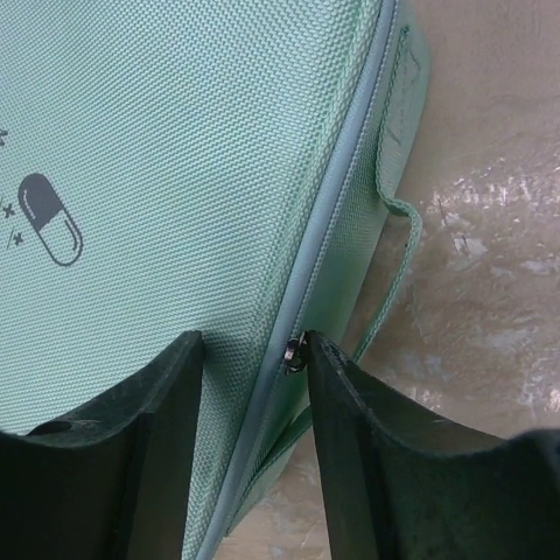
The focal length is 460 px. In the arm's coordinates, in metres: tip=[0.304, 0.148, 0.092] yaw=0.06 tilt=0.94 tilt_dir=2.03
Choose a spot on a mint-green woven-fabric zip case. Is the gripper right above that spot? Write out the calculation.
Mint-green woven-fabric zip case: at (116, 175)
Where the gripper would land: (254, 342)
Error right in the image ≈ -0.043 m
Error up in the image ≈ 0.055 m
Image right, in the arm's axes = (cos(yaw), sin(yaw)) = (cos(0.06), sin(0.06)) = (0.998, 0.060)
Image up, in the arm's axes = (-sin(yaw), cos(yaw)) = (-0.060, 0.998)
Move = error right × image right + error up × image up = -0.043 × (0.998, 0.060) + 0.055 × (-0.060, 0.998) = (-0.046, 0.052) m
New position = tip + move = (0.304, 0.148) + (-0.046, 0.052) = (0.258, 0.200) m
Distance to move = √((-0.046)² + 0.052²) = 0.069 m
Lined up (within 0.02 m)? 0.069 ≥ 0.02, so no
